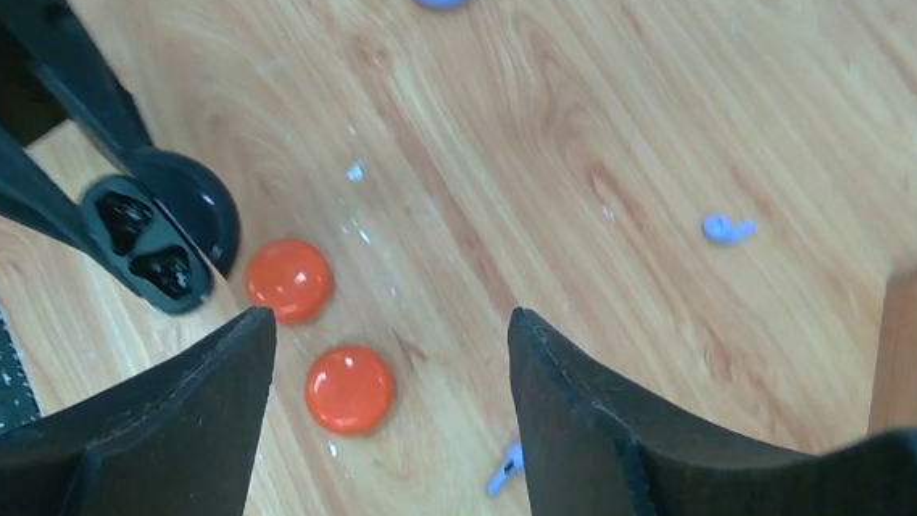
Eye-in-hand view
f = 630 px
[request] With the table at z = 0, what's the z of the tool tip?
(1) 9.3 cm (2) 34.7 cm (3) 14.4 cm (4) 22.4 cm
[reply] (4)
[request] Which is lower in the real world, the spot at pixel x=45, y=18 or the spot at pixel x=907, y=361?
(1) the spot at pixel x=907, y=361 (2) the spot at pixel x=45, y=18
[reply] (1)
